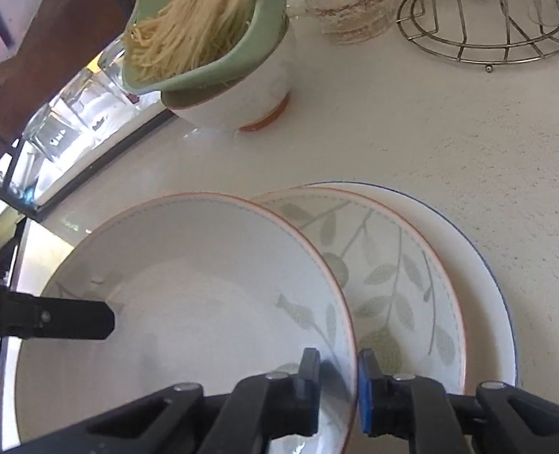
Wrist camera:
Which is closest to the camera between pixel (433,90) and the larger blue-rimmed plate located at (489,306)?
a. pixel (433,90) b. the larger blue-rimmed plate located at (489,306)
b. the larger blue-rimmed plate located at (489,306)
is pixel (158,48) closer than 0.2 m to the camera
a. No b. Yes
a. No
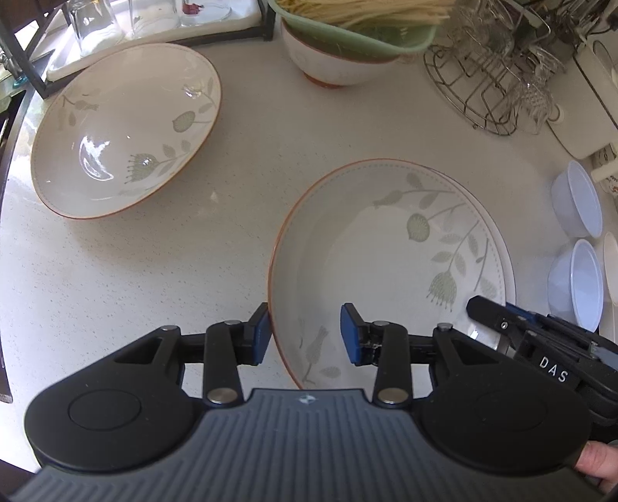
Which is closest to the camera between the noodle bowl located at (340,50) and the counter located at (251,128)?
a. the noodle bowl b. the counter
a. the noodle bowl
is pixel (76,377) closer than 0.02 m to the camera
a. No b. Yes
a. No
